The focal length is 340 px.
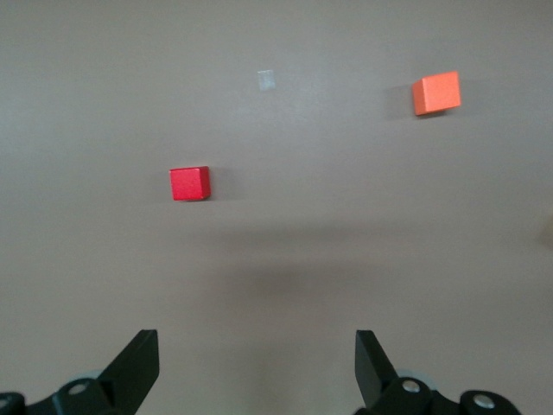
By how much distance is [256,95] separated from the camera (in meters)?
0.539

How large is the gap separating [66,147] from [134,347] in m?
0.563

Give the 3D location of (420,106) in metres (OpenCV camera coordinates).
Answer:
(0.214, -0.159, 0.504)

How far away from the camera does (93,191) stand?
22.90 inches

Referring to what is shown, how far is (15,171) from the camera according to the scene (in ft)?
1.915

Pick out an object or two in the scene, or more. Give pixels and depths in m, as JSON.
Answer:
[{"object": "small bright red cube", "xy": [188, 183], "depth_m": 0.523}]

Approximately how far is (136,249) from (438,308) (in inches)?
21.27

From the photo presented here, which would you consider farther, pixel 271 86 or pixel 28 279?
pixel 28 279

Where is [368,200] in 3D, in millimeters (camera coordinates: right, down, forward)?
(148, -19, 556)

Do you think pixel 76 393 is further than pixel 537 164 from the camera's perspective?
No

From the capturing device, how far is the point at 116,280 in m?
0.607

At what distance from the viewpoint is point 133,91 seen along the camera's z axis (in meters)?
0.549

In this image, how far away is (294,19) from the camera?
517mm

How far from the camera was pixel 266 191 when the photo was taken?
56.4 centimetres

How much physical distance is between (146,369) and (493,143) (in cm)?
58.4

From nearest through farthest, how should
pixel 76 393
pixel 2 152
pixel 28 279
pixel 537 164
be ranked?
1. pixel 76 393
2. pixel 537 164
3. pixel 2 152
4. pixel 28 279

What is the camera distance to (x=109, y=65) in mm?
545

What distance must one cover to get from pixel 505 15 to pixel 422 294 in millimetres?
454
